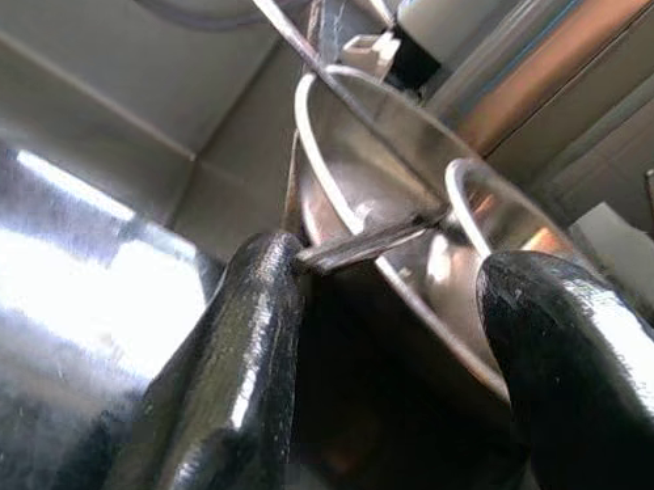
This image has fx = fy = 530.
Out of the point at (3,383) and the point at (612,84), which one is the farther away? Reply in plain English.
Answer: As for the point at (3,383) and the point at (612,84), the farther away is the point at (612,84).
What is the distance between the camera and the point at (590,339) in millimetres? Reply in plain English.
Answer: The distance from the camera to the point at (590,339) comes out to 66 mm.
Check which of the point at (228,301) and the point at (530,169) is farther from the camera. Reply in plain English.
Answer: Measured from the camera, the farther of the point at (228,301) and the point at (530,169) is the point at (530,169).
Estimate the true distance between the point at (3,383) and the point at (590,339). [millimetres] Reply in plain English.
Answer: In the real scene, the point at (3,383) and the point at (590,339) are separated by 83 mm, point to point.
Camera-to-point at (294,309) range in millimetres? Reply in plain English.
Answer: The z-distance from the camera to the point at (294,309) is 76 mm.
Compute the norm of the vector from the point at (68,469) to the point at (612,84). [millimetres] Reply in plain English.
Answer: The point at (612,84) lies at a distance from the point at (68,469) of about 376 mm.
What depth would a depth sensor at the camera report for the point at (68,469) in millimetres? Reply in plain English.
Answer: The camera sees the point at (68,469) at a depth of 78 mm.
